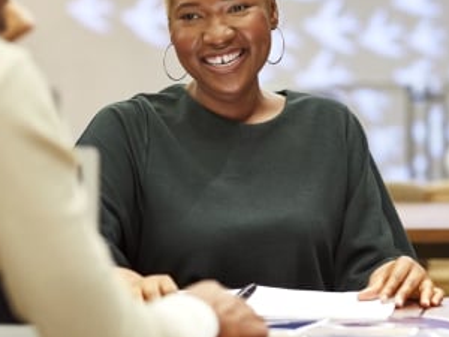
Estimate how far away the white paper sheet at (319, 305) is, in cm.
217.4
